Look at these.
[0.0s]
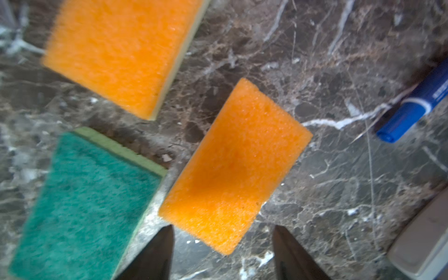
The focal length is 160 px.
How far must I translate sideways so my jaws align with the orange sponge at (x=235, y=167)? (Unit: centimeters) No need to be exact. right by 1
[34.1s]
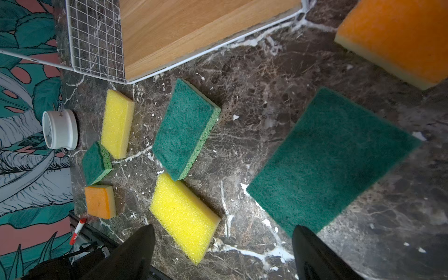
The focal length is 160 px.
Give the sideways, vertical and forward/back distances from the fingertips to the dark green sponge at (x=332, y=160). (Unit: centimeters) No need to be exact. right by 9, up by 2, forward by 5
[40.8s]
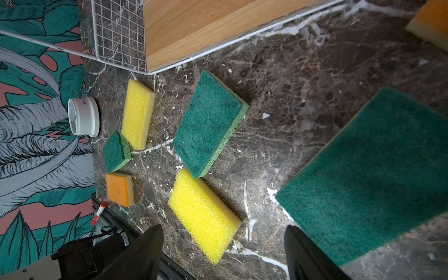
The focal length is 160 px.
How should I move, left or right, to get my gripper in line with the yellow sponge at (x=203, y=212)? left
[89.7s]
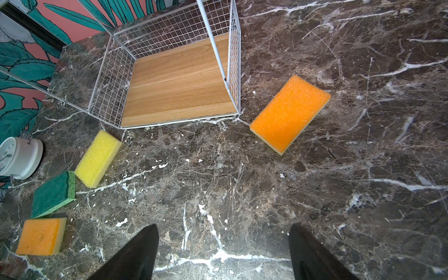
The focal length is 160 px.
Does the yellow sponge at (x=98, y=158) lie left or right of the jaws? left
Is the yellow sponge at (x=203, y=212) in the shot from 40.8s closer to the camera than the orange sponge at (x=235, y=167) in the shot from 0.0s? nope
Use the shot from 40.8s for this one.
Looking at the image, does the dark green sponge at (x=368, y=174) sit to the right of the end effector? yep
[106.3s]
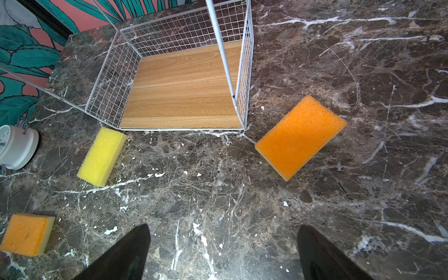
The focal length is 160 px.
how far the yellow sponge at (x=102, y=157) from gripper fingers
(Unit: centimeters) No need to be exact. 36
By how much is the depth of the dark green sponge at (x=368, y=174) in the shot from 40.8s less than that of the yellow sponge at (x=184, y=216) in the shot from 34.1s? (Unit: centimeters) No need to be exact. 11
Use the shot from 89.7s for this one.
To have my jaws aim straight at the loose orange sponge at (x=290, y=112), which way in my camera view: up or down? up
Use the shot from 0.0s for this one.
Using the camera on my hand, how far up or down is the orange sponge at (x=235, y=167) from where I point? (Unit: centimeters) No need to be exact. up by 2
